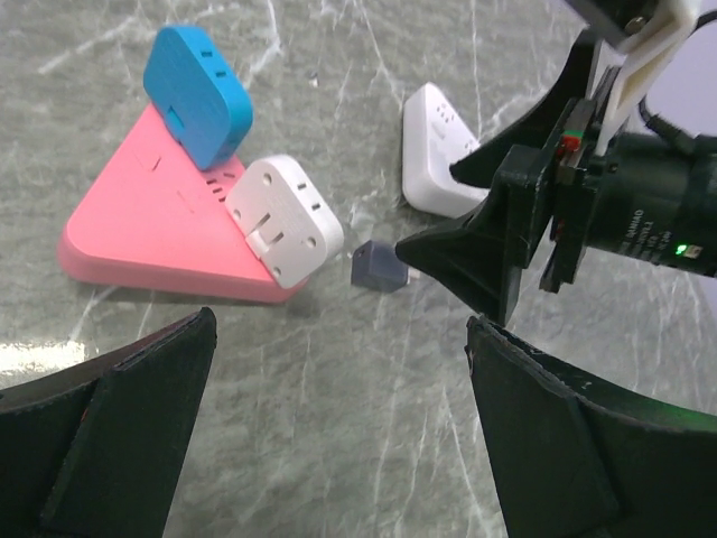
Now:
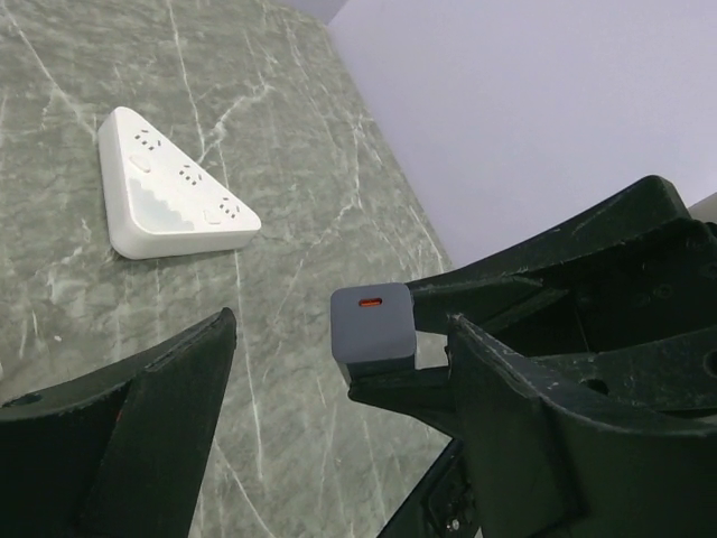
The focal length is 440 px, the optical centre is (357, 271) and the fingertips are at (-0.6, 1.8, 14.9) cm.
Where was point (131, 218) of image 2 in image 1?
[427, 170]
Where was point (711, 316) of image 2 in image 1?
out of view
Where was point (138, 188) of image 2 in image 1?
[435, 149]
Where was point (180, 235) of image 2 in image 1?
[460, 195]
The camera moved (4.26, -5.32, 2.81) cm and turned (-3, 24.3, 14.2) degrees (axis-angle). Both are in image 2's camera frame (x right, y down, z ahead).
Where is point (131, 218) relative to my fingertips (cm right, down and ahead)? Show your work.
In image 1: (427, 170)
Lens distortion: small
With the camera's turn undone = (427, 170) rotated by (3, -24.3, -14.2) degrees = (207, 150)
Shift in x = 207 − 131 = 76 px
Pixels from centre = 207 − 357 = -150 px
Depth = (focal length × move right − pixels from centre × move ahead) / shift = (440 × 4.26 − (-150) × 2.81) / 76 = (1874.4 − (-421.5)) / 76 = 2295.9 / 76 = 30.2 cm
Right of the camera ≈ -15.7 cm
Down from the camera ≈ -3.7 cm
From the fingertips = (right, down, depth) − fingertips = (-15.7, -3.7, 30.2) − (-0.6, 1.8, 14.9) = (-15.1, -5.5, 15.3) cm
Between the fingers? no
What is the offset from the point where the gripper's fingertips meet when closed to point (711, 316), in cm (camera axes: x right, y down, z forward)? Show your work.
In image 1: out of view, so can't triangulate
Depth by eye ≈ 13.7 cm
Right of the camera ≈ 11.2 cm
Down from the camera ≈ 1.4 cm
From the fingertips = (right, down, depth) − fingertips = (11.2, 1.4, 13.7) − (-0.6, 1.8, 14.9) = (11.8, -0.4, -1.2) cm
Between the fingers? no
